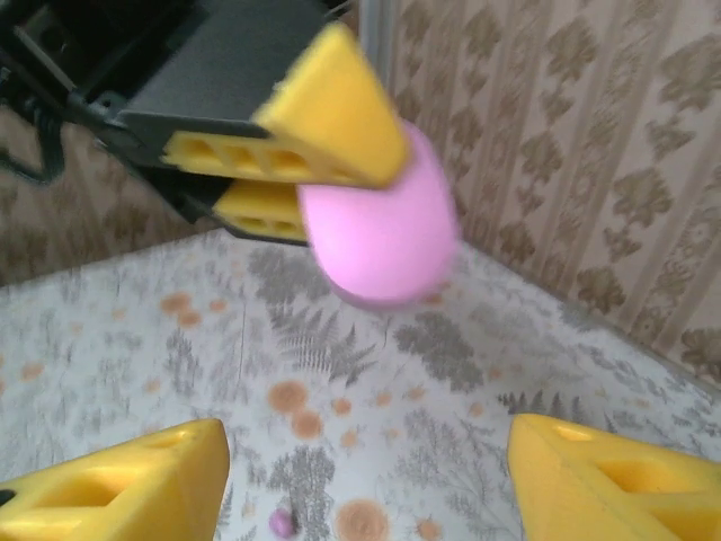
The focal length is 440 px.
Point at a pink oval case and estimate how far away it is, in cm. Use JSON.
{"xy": [384, 245], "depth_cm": 11.5}
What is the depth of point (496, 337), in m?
0.54
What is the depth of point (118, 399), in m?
0.44
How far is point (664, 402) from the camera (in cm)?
46.3
